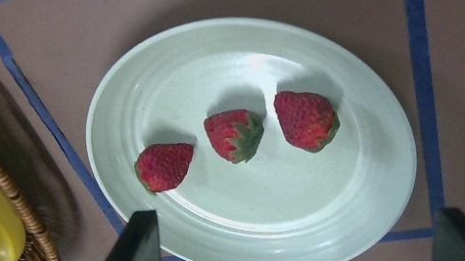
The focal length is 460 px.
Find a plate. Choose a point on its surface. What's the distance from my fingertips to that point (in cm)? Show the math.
Where the fingertips would meet: at (295, 218), depth ≈ 15.9 cm
Plate: at (292, 211), depth ≈ 31.4 cm
Forward = object depth - fingertip depth = 31.4 - 15.9 = 15.5 cm
Right of the fingertips ≈ 0.9 cm
Down from the fingertips ≈ 3.3 cm
Straight-line distance = √(forward² + right² + down²) = √(15.5² + 0.9² + 3.3²) = 15.9 cm
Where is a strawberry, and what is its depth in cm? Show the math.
Location: (307, 117)
Edges: (299, 92), (319, 151)
Span in pixels = √((319 - 299)² + (151 - 92)²) = 62 px
True span ≈ 3.4 cm
Distance = focal length · true span / span in pixels = 460 · 3.4 / 62 = 25.2 cm
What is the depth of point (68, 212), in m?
0.353
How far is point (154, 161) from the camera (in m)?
0.275
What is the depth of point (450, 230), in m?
0.129
